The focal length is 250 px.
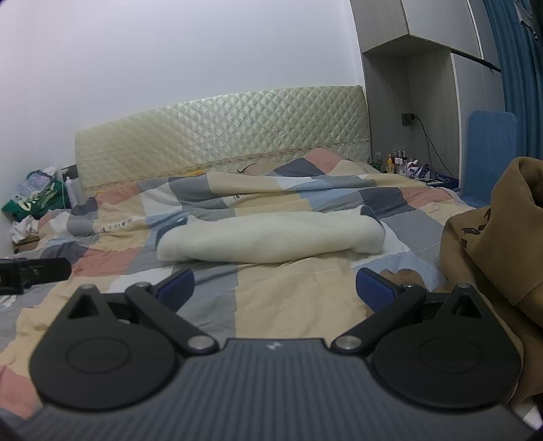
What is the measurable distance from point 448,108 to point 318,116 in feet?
2.693

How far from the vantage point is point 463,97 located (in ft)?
3.487

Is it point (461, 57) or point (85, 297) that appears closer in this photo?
point (85, 297)

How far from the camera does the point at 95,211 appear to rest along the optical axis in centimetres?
92.7

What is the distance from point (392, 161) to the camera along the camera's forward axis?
4.777 feet

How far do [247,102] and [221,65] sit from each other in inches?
11.84

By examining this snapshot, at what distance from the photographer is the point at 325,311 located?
0.376m

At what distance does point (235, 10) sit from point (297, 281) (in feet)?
5.153

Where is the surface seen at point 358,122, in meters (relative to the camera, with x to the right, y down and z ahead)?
(0.507, -0.538, 1.426)

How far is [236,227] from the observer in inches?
23.30

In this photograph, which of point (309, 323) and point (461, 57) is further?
point (461, 57)

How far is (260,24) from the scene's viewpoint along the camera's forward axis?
1242 millimetres

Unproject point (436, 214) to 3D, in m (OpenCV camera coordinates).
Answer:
(0.500, 0.013, 0.672)

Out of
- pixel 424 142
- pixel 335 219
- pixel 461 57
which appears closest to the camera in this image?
pixel 335 219

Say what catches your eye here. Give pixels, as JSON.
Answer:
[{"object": "brown garment", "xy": [492, 237]}]

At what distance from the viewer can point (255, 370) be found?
1.87 inches

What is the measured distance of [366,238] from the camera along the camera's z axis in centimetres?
52.0

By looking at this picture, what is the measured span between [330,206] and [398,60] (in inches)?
53.10
